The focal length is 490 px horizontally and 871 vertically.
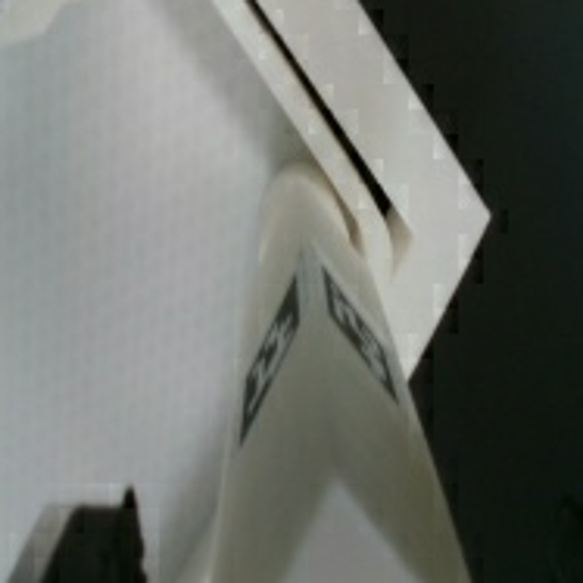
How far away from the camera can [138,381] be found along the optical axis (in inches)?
8.05

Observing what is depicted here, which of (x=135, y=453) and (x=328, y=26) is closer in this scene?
(x=328, y=26)

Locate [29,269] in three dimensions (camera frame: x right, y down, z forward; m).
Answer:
(-0.100, -0.005, 0.193)

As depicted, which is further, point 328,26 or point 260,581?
point 328,26

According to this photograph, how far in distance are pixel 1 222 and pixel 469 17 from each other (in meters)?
0.18

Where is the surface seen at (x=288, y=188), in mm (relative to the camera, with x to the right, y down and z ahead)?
(-1, -20, 168)

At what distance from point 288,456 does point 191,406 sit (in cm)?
14.0

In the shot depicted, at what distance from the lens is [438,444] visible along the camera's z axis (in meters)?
0.22

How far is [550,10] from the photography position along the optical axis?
0.19 metres

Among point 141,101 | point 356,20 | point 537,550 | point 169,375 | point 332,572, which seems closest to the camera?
point 332,572

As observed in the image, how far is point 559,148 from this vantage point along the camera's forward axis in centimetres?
19.9

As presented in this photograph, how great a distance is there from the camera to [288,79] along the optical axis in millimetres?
162

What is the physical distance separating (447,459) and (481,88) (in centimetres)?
9.4

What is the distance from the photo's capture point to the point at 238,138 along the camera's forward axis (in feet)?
0.62

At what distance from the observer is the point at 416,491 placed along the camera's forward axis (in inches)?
3.11

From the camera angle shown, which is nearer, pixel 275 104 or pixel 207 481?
pixel 275 104

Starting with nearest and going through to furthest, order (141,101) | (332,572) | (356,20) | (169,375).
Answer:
(332,572) < (356,20) < (141,101) < (169,375)

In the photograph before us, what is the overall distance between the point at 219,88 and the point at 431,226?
0.272ft

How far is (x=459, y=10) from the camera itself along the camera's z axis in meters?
0.19

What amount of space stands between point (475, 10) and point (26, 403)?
0.20 metres

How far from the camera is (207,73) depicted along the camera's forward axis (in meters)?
0.18

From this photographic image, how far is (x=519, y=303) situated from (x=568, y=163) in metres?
0.04

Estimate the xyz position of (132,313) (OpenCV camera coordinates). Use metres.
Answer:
(-0.063, 0.005, 0.199)
